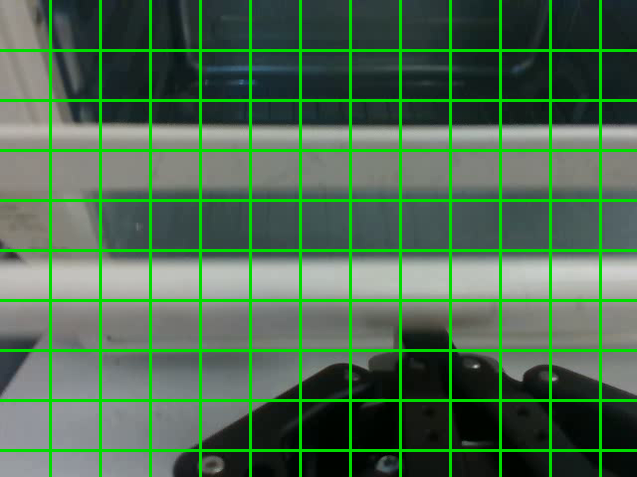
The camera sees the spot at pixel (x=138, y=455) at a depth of 39.0 centimetres.
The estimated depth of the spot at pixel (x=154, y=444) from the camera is 39.5 centimetres.
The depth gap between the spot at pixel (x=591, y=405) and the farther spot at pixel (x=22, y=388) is 29.5 centimetres.
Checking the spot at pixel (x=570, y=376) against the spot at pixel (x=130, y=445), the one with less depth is the spot at pixel (x=570, y=376).
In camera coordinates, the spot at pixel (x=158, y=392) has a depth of 42.2 centimetres.
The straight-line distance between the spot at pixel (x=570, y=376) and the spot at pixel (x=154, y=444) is 32.6 centimetres.
